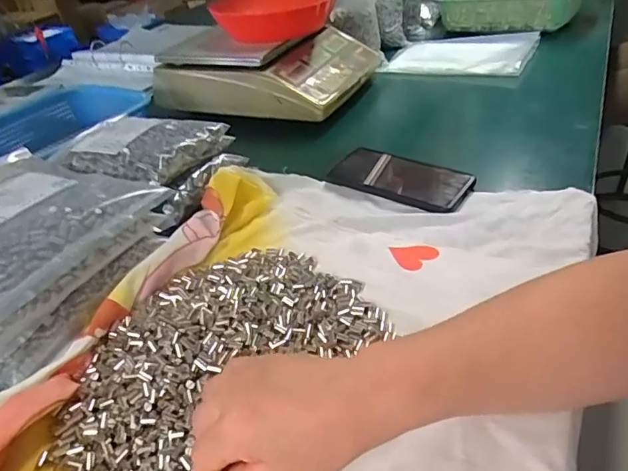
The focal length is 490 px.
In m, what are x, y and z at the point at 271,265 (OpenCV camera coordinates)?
(-0.042, 0.030, 0.482)

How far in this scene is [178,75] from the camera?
79.2cm

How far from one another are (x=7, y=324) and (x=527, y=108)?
2.256 feet

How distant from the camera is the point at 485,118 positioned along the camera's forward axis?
29.67 inches

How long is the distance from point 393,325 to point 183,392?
17.1 centimetres

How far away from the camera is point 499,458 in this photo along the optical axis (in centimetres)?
30.7

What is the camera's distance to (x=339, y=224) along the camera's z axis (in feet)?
1.724

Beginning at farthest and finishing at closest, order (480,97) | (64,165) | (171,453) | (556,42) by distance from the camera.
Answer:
1. (556,42)
2. (480,97)
3. (64,165)
4. (171,453)

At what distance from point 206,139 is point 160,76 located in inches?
12.68

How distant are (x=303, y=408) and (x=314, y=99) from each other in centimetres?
55.9

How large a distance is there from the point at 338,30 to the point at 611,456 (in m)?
0.761

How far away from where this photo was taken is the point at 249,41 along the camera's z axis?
82.1 centimetres

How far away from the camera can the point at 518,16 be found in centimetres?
94.6

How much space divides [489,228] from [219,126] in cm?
31.9

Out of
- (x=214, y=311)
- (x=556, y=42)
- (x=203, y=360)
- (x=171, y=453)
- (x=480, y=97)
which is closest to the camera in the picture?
(x=171, y=453)

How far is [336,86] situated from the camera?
30.70 inches

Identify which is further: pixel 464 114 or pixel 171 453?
pixel 464 114

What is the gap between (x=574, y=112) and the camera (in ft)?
2.196

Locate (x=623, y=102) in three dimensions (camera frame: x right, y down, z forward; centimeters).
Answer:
(74.3, -32.1, 118.9)

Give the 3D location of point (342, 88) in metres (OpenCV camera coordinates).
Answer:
(0.045, -0.230, 0.775)

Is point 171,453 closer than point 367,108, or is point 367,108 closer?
point 171,453

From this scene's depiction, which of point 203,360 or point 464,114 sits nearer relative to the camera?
point 203,360

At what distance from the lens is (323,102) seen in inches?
29.08
